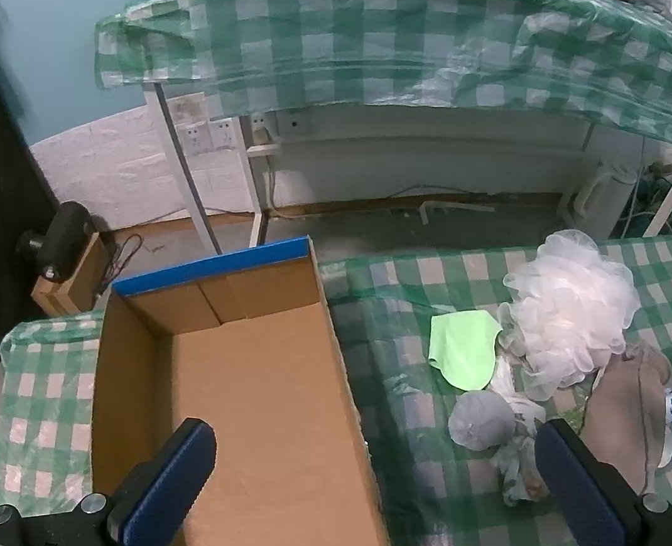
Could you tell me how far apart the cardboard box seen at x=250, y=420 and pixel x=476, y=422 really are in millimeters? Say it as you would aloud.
Two hundred twenty-five millimetres
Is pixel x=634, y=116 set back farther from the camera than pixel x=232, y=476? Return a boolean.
True
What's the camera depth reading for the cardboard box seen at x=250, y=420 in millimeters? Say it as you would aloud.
Three hundred seventy-two millimetres
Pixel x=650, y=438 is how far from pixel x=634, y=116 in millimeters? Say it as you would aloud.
Four hundred forty-eight millimetres
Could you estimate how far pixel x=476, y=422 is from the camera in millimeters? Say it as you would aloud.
Three hundred three millimetres
